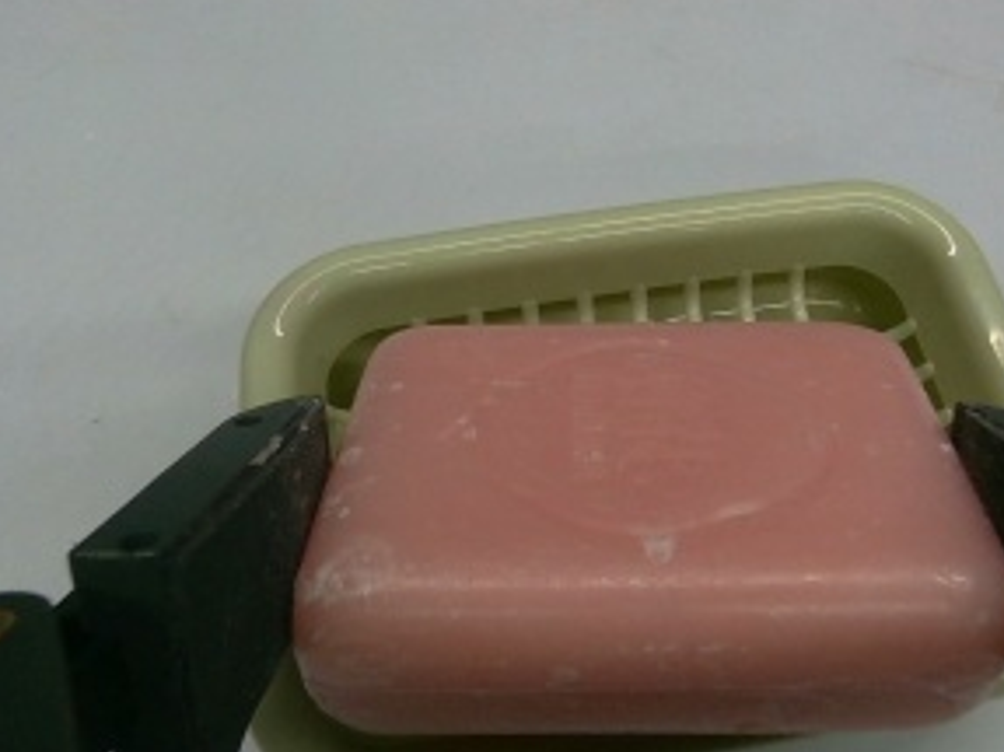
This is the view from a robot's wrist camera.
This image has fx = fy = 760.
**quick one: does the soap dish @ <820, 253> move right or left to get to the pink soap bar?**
left

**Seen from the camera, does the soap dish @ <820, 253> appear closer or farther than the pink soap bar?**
farther

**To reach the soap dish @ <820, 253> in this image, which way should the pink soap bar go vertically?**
up

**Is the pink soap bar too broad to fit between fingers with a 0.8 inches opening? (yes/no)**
yes

